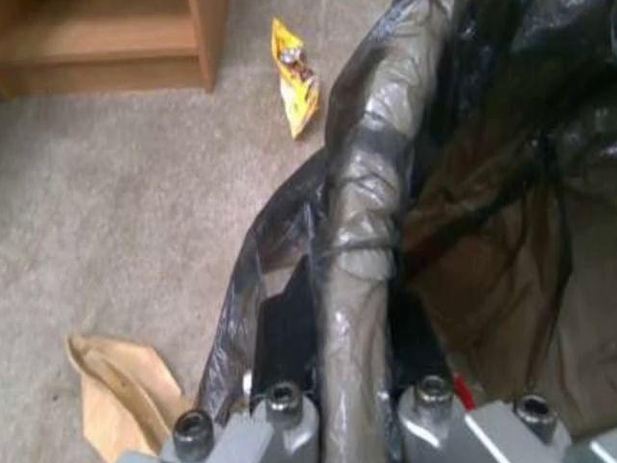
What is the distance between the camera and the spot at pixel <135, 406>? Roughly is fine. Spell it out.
five hundred eight millimetres
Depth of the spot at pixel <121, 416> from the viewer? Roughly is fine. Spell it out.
five hundred seven millimetres
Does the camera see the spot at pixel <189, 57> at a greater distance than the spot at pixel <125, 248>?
yep
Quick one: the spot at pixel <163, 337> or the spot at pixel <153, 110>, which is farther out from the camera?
the spot at pixel <153, 110>
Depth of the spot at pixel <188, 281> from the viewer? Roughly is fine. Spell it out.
six hundred forty millimetres
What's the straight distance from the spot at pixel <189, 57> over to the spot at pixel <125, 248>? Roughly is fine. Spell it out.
two hundred eighty-four millimetres
